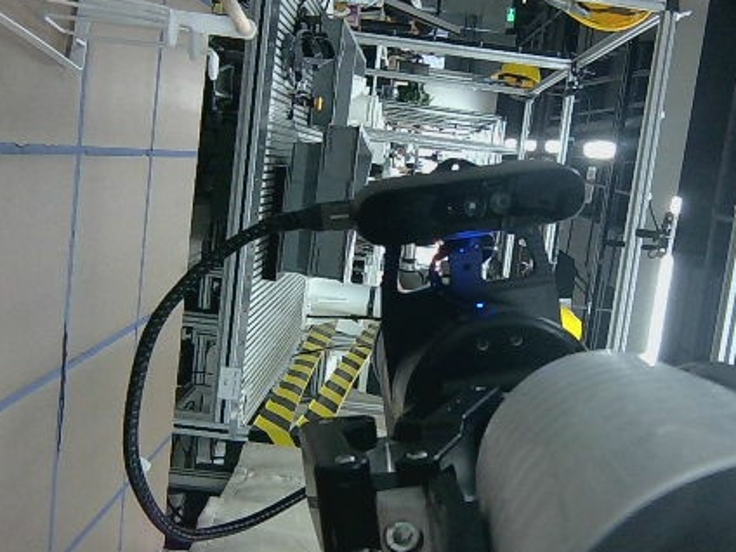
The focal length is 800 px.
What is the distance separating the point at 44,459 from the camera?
0.90 meters

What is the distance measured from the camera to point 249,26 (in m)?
0.81

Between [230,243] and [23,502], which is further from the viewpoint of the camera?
[23,502]

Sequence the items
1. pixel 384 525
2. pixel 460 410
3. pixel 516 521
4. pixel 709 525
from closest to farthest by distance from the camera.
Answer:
pixel 516 521 < pixel 709 525 < pixel 384 525 < pixel 460 410

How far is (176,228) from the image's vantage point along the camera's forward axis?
127.7 cm

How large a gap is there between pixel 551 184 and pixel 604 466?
184 millimetres

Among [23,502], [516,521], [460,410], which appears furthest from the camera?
[23,502]

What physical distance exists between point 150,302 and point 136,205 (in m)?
0.18

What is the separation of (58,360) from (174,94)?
17.89 inches

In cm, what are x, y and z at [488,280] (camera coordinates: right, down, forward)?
(4.5, 0.2, 29.5)

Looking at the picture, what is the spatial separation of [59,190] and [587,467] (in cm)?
81.0

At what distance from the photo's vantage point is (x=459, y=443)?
21.2cm

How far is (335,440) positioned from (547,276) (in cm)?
11.4

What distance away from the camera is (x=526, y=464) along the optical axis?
14.2cm

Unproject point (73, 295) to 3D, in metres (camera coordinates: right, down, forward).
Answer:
(-0.325, 0.022, 0.917)

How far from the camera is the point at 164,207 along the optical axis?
1202 millimetres

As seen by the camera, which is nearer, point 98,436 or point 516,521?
point 516,521

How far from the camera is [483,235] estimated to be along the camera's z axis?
0.29m

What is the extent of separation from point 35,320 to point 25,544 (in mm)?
245

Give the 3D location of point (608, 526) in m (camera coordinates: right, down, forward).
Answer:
(0.032, 0.033, 0.106)

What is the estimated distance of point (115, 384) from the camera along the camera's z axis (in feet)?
3.59

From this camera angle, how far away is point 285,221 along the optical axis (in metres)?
0.29
